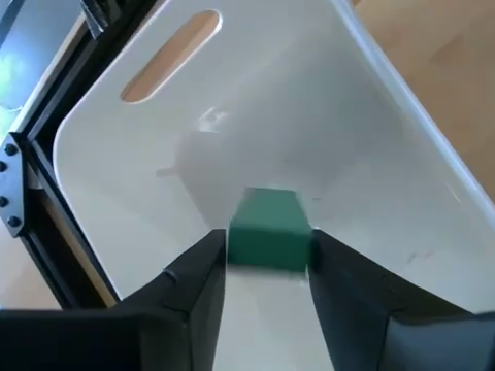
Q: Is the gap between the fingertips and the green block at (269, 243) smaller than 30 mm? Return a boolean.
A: true
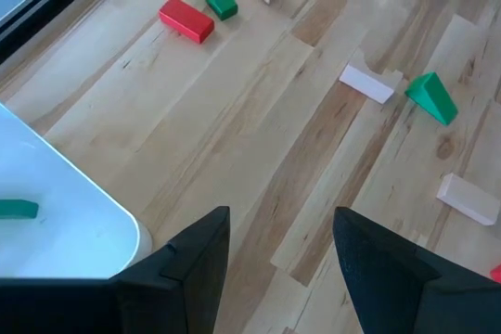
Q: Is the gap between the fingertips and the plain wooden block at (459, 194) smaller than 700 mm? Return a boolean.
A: true
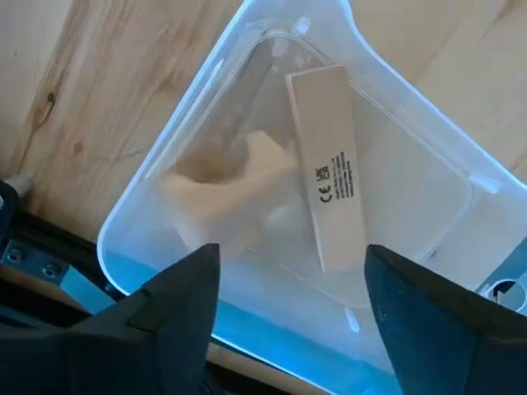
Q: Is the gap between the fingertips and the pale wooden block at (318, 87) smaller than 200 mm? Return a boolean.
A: true
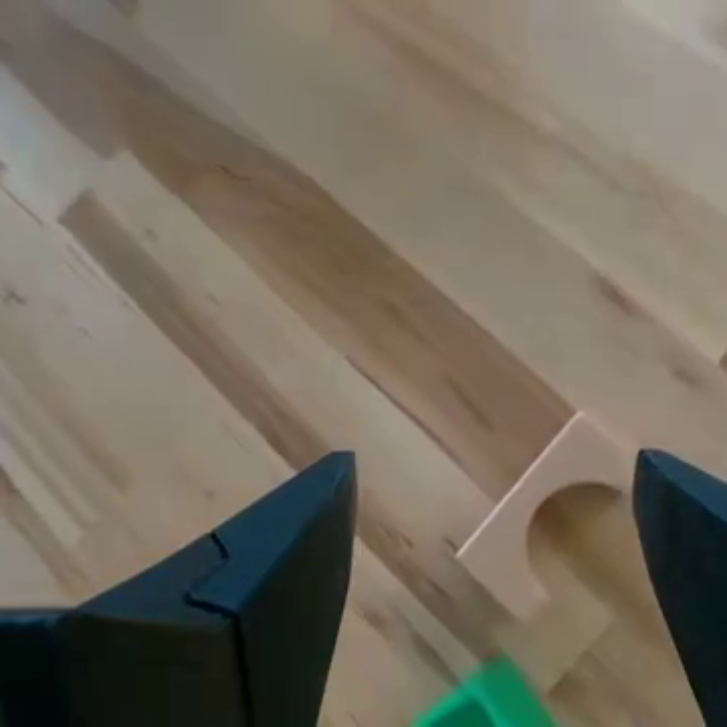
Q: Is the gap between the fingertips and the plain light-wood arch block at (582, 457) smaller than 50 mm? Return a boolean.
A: false
